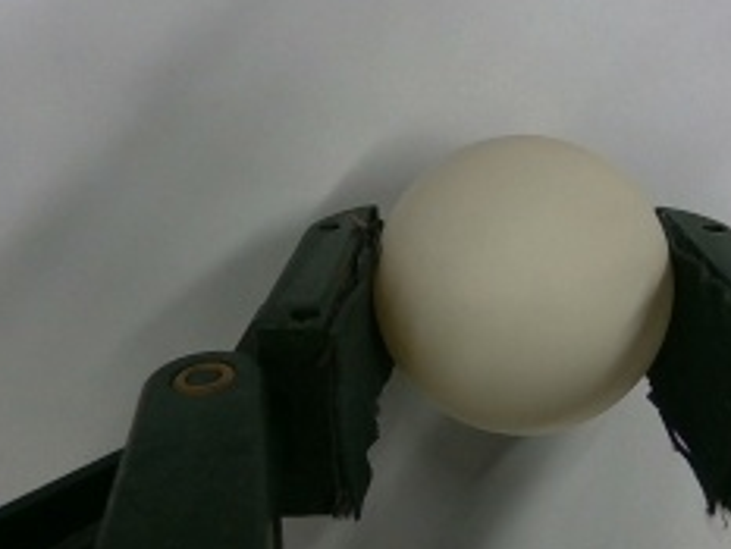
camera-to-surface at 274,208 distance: 11.4 centimetres
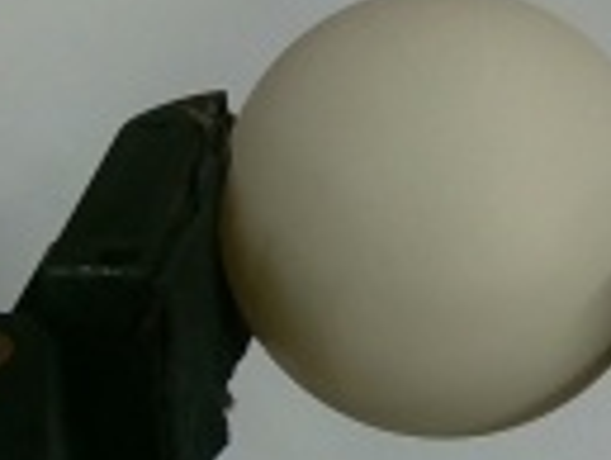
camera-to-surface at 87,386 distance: 7.8 centimetres
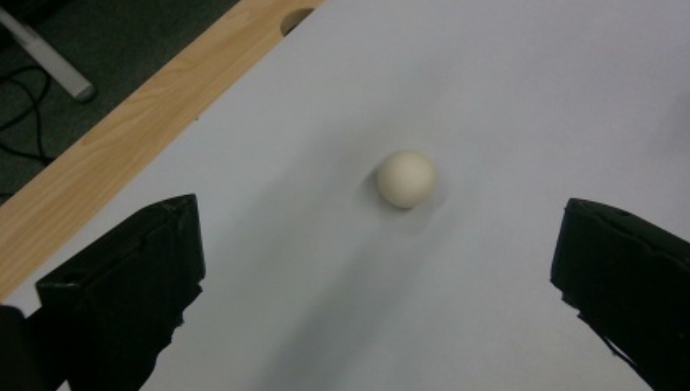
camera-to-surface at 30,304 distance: 25.7 centimetres
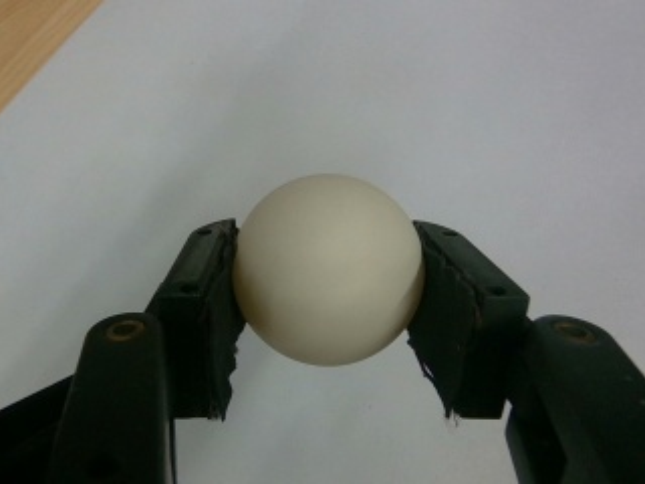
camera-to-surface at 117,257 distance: 20.6 centimetres
